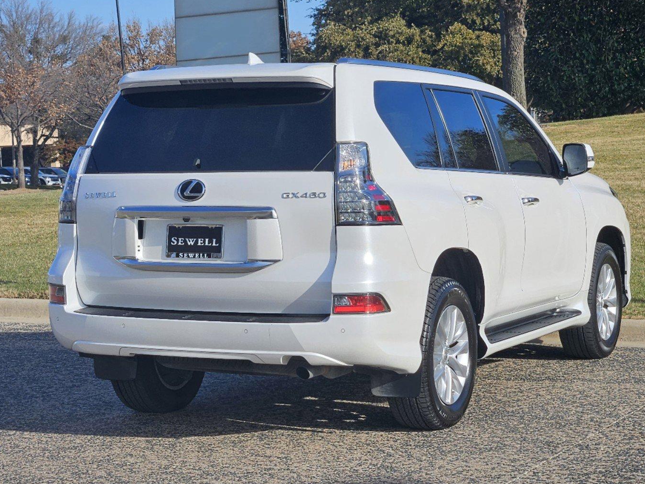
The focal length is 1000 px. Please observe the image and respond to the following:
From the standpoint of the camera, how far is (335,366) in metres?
4.93

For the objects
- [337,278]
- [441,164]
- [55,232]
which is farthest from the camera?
[55,232]

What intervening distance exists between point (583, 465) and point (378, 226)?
1.54m

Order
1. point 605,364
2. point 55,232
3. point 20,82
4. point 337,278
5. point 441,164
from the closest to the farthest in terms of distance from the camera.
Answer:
point 337,278 → point 441,164 → point 605,364 → point 55,232 → point 20,82

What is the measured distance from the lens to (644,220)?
1677cm

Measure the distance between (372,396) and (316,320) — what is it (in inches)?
74.2

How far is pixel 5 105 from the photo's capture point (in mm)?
55478

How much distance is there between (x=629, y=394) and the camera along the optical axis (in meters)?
6.45

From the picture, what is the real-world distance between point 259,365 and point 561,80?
4051 centimetres

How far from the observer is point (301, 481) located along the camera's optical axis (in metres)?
4.71

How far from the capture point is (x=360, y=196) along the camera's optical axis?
4901 millimetres

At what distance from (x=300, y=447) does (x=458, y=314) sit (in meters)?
1.15

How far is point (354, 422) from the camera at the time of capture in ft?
19.2

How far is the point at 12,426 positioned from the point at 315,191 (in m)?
2.46

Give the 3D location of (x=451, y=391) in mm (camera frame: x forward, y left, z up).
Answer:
(5588, -722, -836)

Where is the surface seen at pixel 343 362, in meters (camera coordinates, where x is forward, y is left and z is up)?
(4.87, -0.10, -0.59)

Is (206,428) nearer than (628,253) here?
Yes

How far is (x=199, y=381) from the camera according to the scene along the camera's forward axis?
21.3 feet

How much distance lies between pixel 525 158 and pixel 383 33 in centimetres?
4778

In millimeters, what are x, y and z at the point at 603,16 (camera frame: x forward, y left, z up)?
(42701, -12073, 9663)

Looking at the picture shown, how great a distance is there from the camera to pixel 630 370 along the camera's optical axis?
286 inches

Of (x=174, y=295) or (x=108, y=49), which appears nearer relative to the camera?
(x=174, y=295)

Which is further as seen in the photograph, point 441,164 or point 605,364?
point 605,364
